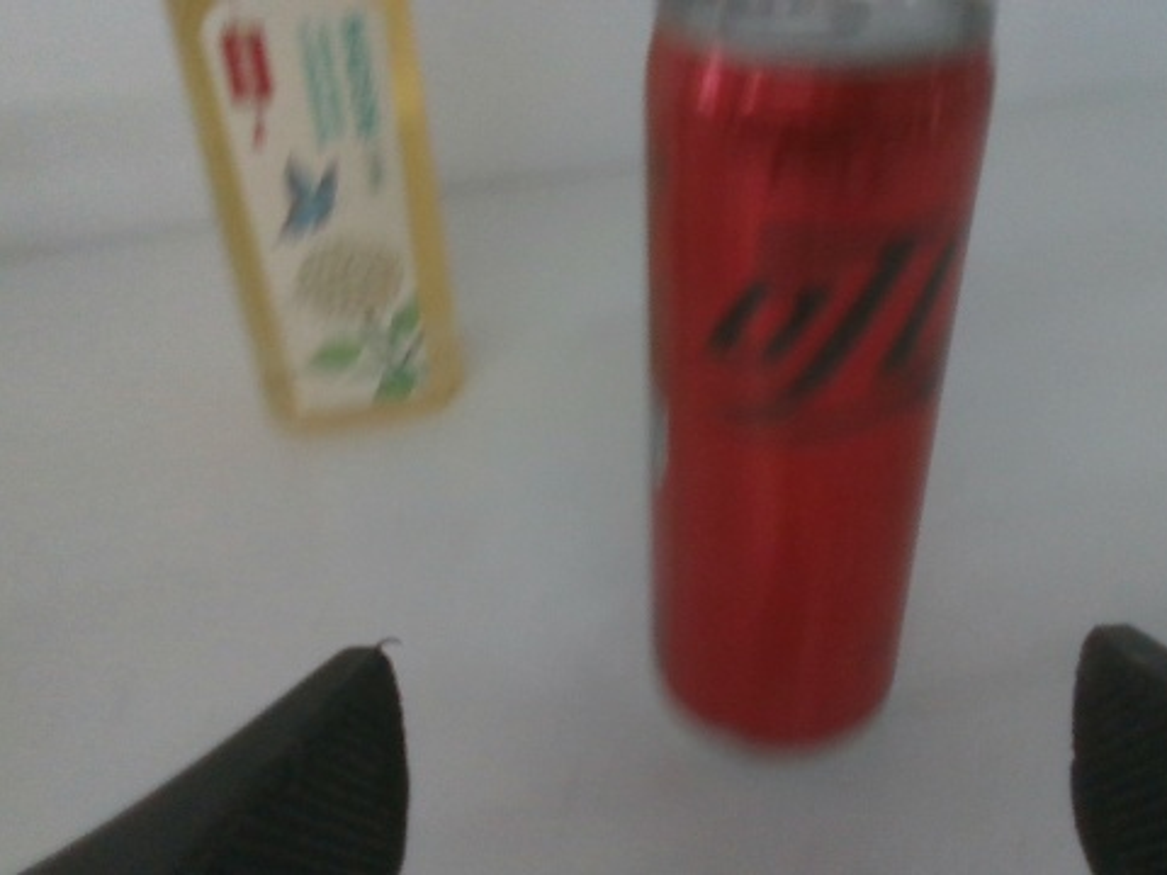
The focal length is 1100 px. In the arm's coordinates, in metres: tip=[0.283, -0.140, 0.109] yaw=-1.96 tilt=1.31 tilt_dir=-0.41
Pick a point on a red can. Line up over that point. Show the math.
Red can: at (818, 365)
Going straight down, the gripper lands: below the image
Gap right in the image ≈ 0.015 m
Gap up in the image ≈ 0.073 m
Image right, in the arm's axes = (cos(yaw), sin(yaw)) = (cos(-1.96), sin(-1.96)) = (-0.379, -0.925)
Image up, in the arm's axes = (-sin(yaw), cos(yaw)) = (0.925, -0.379)
Move = gap right × image right + gap up × image up = 0.015 × (-0.379, -0.925) + 0.073 × (0.925, -0.379) = (0.062, -0.042) m
Target = tip + move = (0.283, -0.140) + (0.062, -0.042) = (0.345, -0.182) m
Length of the move = √(0.062² + (-0.042)²) = 0.075 m
Lined up to begin with (within 0.02 m)? 0.075 ≥ 0.02, so no
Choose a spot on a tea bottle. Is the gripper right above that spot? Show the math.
Tea bottle: at (336, 207)
Going straight down, the gripper lands: below the image
Gap right in the image ≈ -0.100 m
Gap up in the image ≈ 0.201 m
Image right, in the arm's axes = (cos(yaw), sin(yaw)) = (cos(-1.96), sin(-1.96)) = (-0.379, -0.925)
Image up, in the arm's axes = (-sin(yaw), cos(yaw)) = (0.925, -0.379)
Move = gap right × image right + gap up × image up = -0.100 × (-0.379, -0.925) + 0.201 × (0.925, -0.379) = (0.224, 0.016) m
Target = tip + move = (0.283, -0.140) + (0.224, 0.016) = (0.507, -0.124) m
Length of the move = √(0.224² + 0.016²) = 0.225 m
Lined up (within 0.02 m)? 0.225 ≥ 0.02, so no
